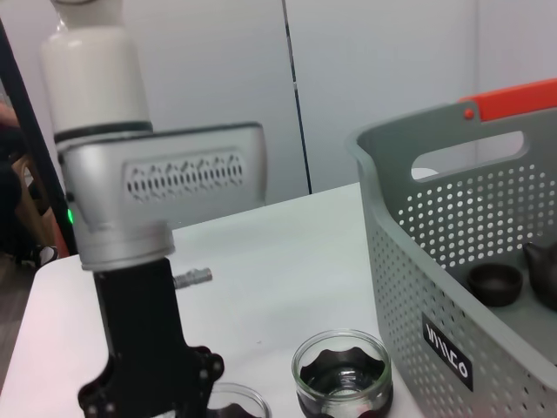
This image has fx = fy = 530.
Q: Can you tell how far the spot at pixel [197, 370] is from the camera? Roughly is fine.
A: 33 centimeters from the camera.
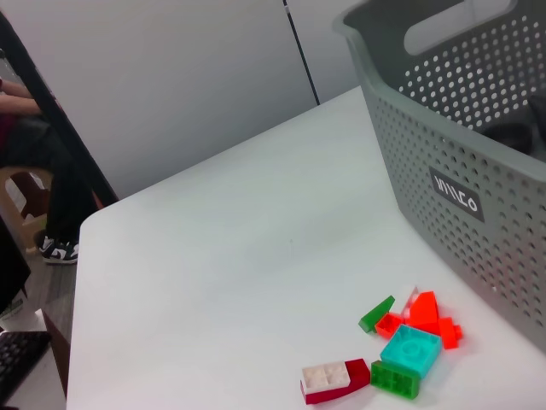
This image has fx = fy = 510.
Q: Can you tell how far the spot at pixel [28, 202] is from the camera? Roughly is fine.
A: 264 centimeters from the camera.
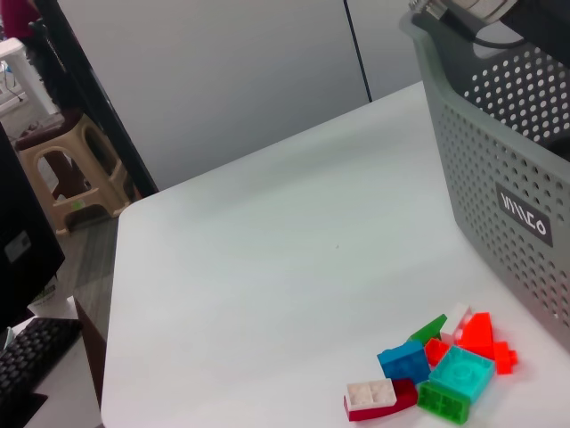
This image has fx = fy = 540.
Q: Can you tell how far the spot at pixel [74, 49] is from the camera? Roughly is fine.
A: 104 centimeters from the camera.
